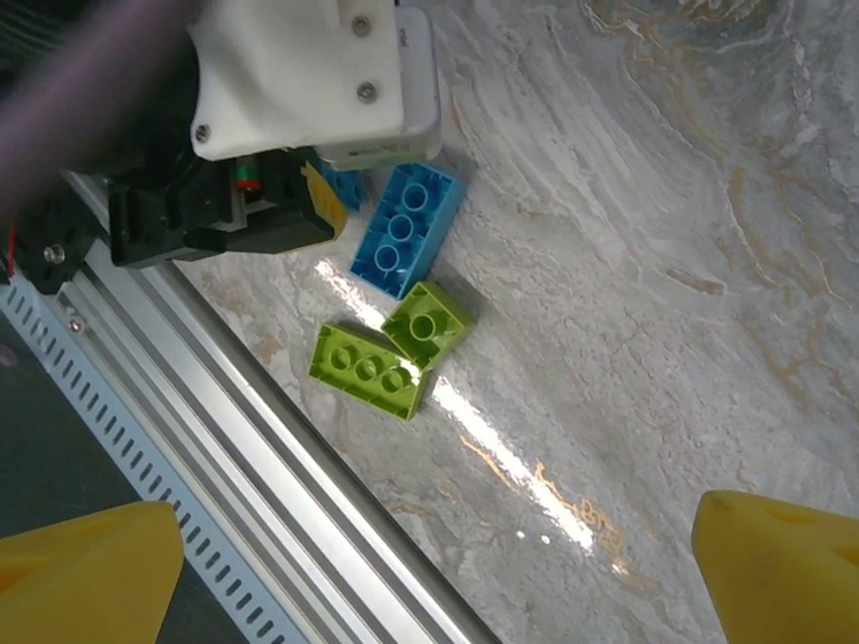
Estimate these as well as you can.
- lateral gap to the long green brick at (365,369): left 36 mm
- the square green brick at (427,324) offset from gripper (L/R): left 2 mm
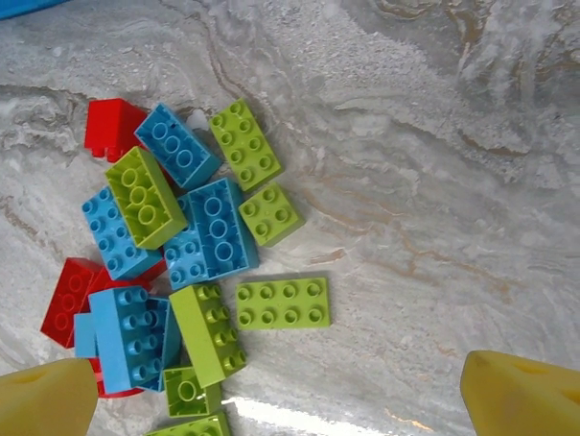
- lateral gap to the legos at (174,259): left 70 mm
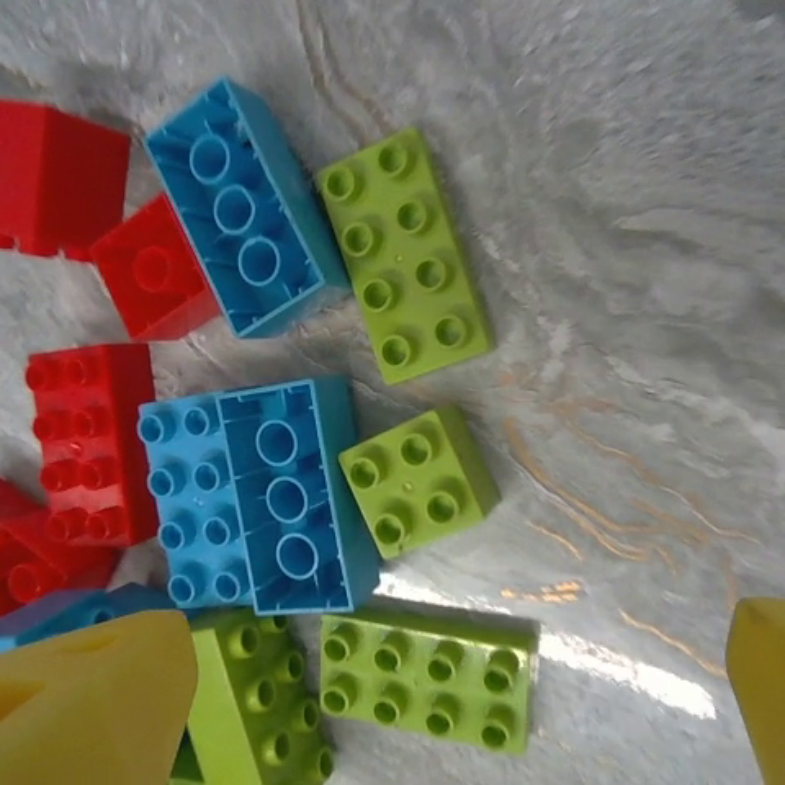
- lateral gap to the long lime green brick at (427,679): left 8 mm
